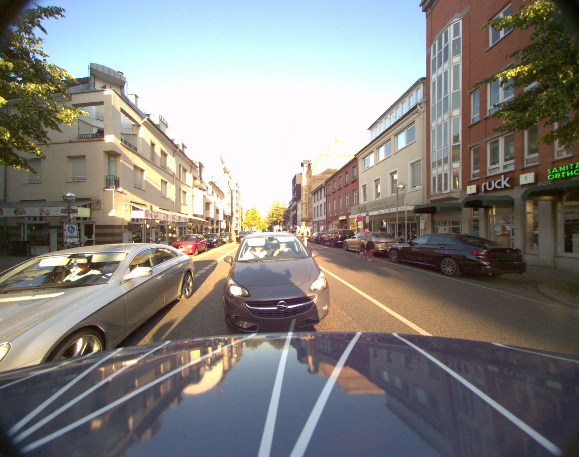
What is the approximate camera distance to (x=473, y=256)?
6.03 meters

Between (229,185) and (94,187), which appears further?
(229,185)

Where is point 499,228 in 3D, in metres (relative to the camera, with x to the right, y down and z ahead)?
(10.91, -0.10, 10.63)

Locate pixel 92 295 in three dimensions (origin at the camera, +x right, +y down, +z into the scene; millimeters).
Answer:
(-2635, 863, 2703)

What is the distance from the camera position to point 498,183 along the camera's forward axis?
903 centimetres

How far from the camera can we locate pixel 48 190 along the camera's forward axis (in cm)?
1326

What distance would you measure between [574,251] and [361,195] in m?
15.7

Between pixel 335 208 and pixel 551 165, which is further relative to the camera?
pixel 335 208

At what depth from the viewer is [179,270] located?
4541mm

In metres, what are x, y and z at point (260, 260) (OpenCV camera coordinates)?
(-0.72, 0.71, 4.81)

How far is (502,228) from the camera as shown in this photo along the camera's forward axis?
34.8 feet

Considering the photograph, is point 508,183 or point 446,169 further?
point 446,169

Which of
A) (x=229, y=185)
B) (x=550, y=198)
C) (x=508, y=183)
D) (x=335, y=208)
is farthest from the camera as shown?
(x=229, y=185)

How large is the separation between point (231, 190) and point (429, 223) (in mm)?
49418

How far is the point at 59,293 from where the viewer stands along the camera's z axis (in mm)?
3241

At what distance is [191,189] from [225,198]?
78.1ft

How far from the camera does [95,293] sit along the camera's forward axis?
2.75 m

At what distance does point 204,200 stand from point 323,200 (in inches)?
789

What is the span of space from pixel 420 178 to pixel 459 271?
9834 mm

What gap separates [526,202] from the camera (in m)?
7.17

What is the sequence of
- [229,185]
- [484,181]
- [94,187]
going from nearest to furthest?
1. [484,181]
2. [94,187]
3. [229,185]

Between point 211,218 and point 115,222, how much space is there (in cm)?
2421

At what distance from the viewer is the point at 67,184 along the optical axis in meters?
13.1
